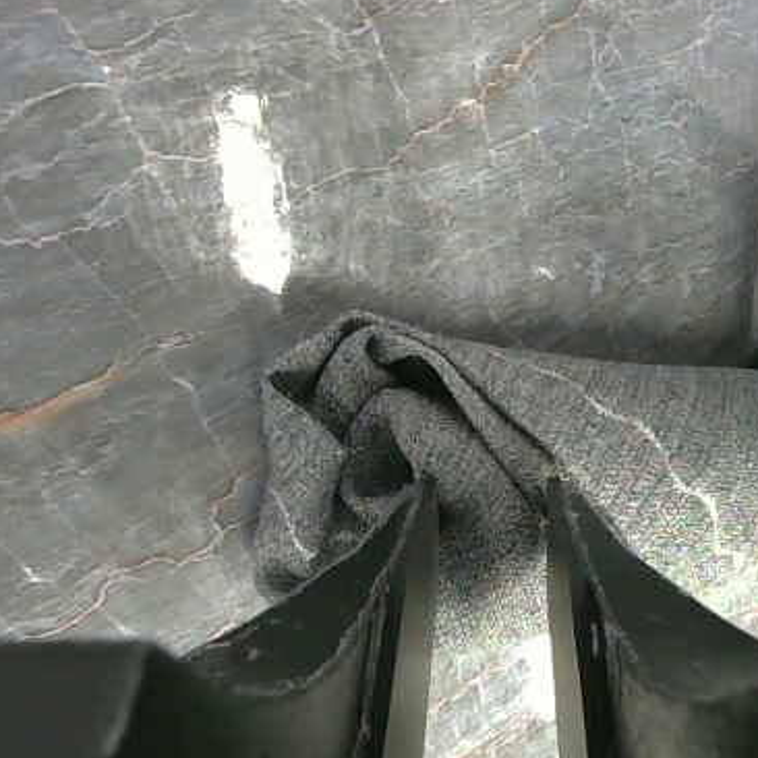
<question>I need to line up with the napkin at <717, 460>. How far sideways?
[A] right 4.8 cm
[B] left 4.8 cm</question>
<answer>A</answer>
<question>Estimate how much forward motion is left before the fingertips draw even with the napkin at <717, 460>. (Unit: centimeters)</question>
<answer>2.0 cm</answer>
